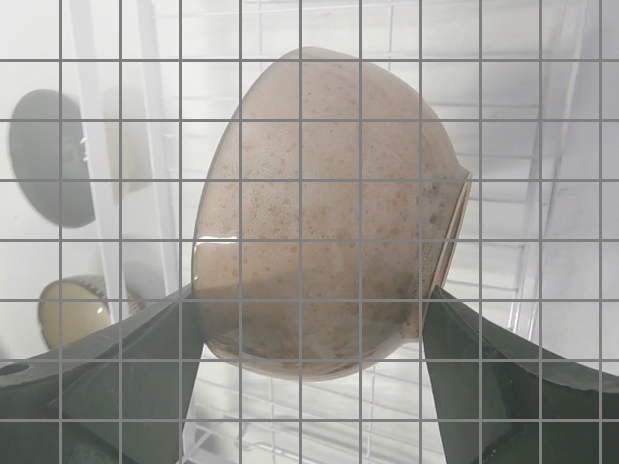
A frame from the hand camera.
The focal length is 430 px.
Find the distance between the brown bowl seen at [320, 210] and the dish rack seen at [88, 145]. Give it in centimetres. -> 21.4 centimetres
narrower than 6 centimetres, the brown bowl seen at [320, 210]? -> no
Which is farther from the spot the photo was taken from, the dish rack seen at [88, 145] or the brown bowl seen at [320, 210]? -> the dish rack
